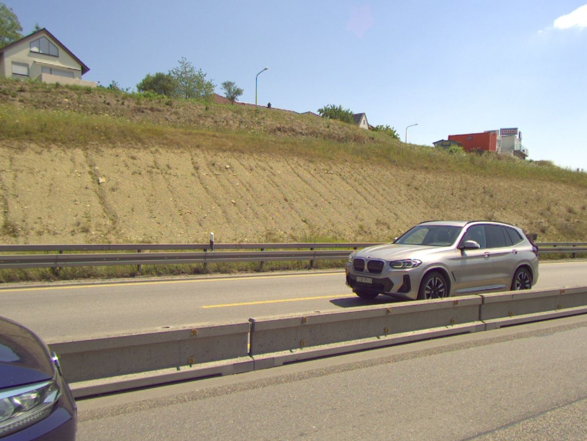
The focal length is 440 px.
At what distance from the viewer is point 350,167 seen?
29.9 metres

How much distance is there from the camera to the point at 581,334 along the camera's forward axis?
657 cm

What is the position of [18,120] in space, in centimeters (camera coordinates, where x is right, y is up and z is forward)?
(-1255, 438, 1935)

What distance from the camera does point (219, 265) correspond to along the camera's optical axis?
13.4 m

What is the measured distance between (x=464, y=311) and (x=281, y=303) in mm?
3155

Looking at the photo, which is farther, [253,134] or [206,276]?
[253,134]

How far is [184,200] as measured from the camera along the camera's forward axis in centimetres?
1930

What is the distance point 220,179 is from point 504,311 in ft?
54.4

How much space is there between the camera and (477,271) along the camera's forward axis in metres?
9.03

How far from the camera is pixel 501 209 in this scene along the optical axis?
34069 mm

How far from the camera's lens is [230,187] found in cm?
2170

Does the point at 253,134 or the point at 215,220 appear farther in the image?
the point at 253,134

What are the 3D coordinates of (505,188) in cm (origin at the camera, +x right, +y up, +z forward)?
(1790, 259, 3910)

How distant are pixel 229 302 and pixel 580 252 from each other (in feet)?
82.3

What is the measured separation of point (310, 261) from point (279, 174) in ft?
34.4

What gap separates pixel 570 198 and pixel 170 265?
143 ft

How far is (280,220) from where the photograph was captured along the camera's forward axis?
20.8 m

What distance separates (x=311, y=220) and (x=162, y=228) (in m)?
7.70

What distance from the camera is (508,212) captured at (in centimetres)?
3411

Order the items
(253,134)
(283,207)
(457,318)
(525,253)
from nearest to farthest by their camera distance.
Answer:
(457,318) < (525,253) < (283,207) < (253,134)

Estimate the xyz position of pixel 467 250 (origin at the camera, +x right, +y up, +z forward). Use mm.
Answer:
(3408, -564, 9028)

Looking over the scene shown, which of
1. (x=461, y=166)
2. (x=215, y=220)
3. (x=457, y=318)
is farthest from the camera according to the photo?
(x=461, y=166)

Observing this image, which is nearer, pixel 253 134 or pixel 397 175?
pixel 253 134
